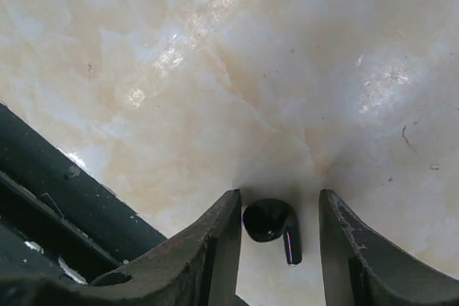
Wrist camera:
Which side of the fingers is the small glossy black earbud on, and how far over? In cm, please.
left by 0.4 centimetres
